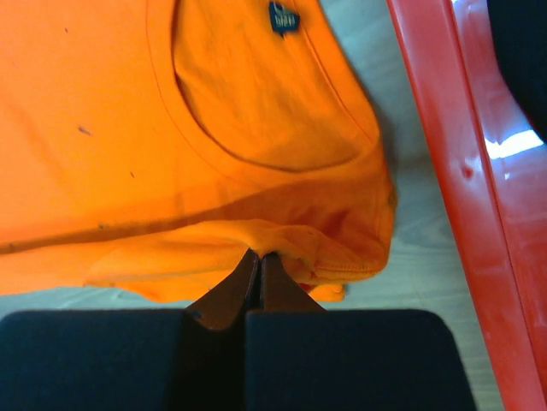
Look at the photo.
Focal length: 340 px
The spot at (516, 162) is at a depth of 6.1 in.
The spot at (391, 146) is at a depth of 7.0 in.
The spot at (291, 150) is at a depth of 7.5 in.
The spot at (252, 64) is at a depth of 7.1 in.
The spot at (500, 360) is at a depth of 4.6 in.
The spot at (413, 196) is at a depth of 7.2 in.
